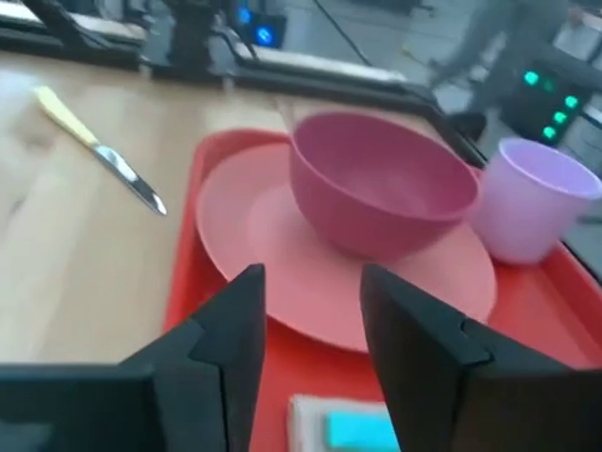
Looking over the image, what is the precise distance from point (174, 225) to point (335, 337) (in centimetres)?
15.4

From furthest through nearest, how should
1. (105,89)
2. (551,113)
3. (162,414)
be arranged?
(551,113)
(105,89)
(162,414)

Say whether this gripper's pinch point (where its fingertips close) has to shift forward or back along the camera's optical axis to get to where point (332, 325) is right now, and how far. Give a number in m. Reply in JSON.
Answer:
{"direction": "forward", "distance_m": 0.165}

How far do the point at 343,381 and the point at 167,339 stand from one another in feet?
0.69

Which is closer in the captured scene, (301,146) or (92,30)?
(301,146)

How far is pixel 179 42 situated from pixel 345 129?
0.29 m

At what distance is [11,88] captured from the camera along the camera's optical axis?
41.2cm

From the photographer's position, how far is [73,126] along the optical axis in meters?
0.38

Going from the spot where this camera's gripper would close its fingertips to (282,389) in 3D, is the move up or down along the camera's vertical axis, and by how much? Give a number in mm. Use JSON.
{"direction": "down", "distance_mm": 78}

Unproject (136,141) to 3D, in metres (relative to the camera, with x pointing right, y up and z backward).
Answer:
(-0.166, 0.085, -0.398)

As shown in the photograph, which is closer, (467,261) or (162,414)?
(162,414)

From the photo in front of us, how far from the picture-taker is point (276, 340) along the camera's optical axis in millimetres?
264

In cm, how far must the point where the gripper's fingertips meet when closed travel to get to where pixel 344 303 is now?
19.5

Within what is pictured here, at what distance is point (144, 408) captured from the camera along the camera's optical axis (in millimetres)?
34

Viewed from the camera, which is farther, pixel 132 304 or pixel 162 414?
pixel 132 304

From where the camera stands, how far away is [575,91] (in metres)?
2.94

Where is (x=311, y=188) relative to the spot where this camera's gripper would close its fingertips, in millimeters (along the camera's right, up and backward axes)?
(3, 44, -174)

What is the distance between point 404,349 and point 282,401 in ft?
0.57

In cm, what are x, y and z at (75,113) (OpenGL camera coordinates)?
(-23.5, 11.7, -40.9)

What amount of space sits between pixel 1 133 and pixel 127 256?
0.637 feet

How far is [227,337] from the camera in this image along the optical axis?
0.07 meters

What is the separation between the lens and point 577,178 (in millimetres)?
364

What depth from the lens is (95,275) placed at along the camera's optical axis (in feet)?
0.87

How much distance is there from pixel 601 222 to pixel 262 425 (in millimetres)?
2858

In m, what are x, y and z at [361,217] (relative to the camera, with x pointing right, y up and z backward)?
(0.039, 0.005, -0.270)

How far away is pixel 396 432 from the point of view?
8.5 centimetres

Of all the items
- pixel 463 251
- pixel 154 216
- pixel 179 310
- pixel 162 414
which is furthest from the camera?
pixel 463 251
